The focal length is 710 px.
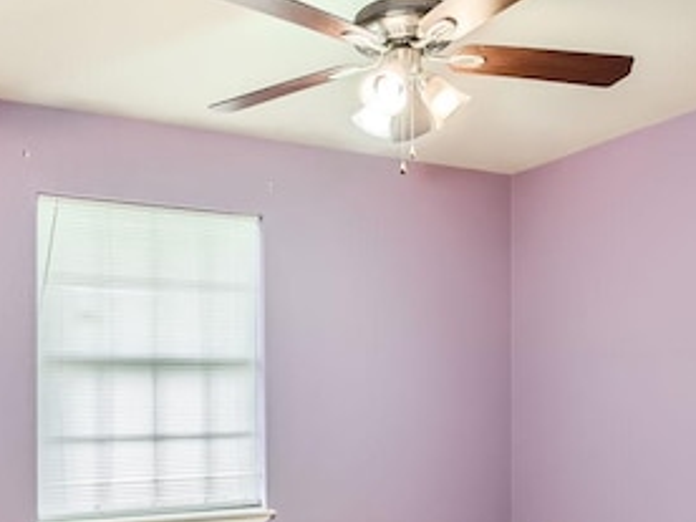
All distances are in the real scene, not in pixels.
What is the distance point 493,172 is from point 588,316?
3.39 ft

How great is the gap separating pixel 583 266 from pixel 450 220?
0.75 m

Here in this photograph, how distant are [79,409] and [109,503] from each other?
0.45m

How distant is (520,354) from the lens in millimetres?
4223

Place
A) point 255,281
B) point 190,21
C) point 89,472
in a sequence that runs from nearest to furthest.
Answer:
point 190,21
point 89,472
point 255,281

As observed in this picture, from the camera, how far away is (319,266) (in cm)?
375

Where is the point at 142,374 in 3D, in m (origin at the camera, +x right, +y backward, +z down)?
(-0.96, -3.21, 0.53)

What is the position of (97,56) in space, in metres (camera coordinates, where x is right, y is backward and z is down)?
(-0.94, -2.70, -0.74)

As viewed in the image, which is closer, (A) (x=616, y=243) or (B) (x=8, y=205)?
(B) (x=8, y=205)

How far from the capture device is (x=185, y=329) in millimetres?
3353

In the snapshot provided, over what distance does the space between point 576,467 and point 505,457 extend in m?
0.46

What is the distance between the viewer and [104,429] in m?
3.09

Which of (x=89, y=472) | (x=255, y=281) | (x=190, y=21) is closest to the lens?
(x=190, y=21)

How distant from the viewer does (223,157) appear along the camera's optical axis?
11.7 feet

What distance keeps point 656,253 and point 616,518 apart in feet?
4.24

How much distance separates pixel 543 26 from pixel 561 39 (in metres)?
0.13

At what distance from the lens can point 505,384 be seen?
13.9ft

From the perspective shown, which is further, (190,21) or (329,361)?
(329,361)

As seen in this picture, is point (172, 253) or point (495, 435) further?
point (495, 435)

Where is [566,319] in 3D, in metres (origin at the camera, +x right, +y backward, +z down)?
(1.15, -3.98, 0.34)

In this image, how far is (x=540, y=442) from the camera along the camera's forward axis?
4021 millimetres

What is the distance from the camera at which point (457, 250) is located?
4.19m

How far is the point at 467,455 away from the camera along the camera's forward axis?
4033mm
